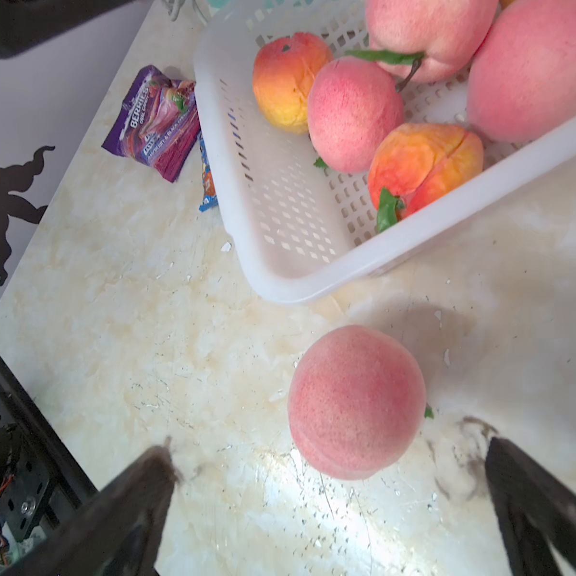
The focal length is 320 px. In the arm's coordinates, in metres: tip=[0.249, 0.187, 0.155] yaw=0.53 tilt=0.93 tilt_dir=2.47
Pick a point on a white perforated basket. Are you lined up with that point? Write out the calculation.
White perforated basket: pixel (298, 217)
Spot straight below the gripper: (399, 444)
Gap right in the image ≈ -0.069 m
Gap up in the image ≈ 0.145 m
Image right, in the arm's axes = (cos(yaw), sin(yaw)) = (cos(0.53), sin(0.53)) = (0.863, 0.506)
Image up, in the arm's axes = (-sin(yaw), cos(yaw)) = (-0.506, 0.863)
Move = gap right · image right + gap up · image up = -0.069 · (0.863, 0.506) + 0.145 · (-0.506, 0.863) = (-0.133, 0.090) m
New position = tip + move = (0.249, 0.187) + (-0.133, 0.090) = (0.116, 0.277) m
Distance to move = √((-0.133)² + 0.090²) = 0.161 m
Lined up (within 0.02 m)? 0.161 ≥ 0.02, so no
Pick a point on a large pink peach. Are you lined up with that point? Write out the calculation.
Large pink peach: pixel (356, 397)
Spot straight below the gripper: (399, 444)
Gap right in the image ≈ -0.016 m
Gap up in the image ≈ 0.021 m
Image right, in the arm's axes = (cos(yaw), sin(yaw)) = (cos(0.53), sin(0.53)) = (0.863, 0.506)
Image up, in the arm's axes = (-sin(yaw), cos(yaw)) = (-0.506, 0.863)
Move = gap right · image right + gap up · image up = -0.016 · (0.863, 0.506) + 0.021 · (-0.506, 0.863) = (-0.024, 0.010) m
New position = tip + move = (0.249, 0.187) + (-0.024, 0.010) = (0.225, 0.197) m
Distance to move = √((-0.024)² + 0.010²) = 0.026 m
Lined up (within 0.02 m)? 0.026 ≥ 0.02, so no
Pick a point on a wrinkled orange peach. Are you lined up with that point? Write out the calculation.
Wrinkled orange peach: pixel (292, 58)
Spot straight below the gripper: (399, 444)
Gap right in the image ≈ -0.059 m
Gap up in the image ≈ 0.259 m
Image right, in the arm's axes = (cos(yaw), sin(yaw)) = (cos(0.53), sin(0.53)) = (0.863, 0.506)
Image up, in the arm's axes = (-sin(yaw), cos(yaw)) = (-0.506, 0.863)
Move = gap right · image right + gap up · image up = -0.059 · (0.863, 0.506) + 0.259 · (-0.506, 0.863) = (-0.182, 0.194) m
New position = tip + move = (0.249, 0.187) + (-0.182, 0.194) = (0.067, 0.381) m
Distance to move = √((-0.182)² + 0.194²) = 0.266 m
Lined up (within 0.02 m)? 0.266 ≥ 0.02, so no
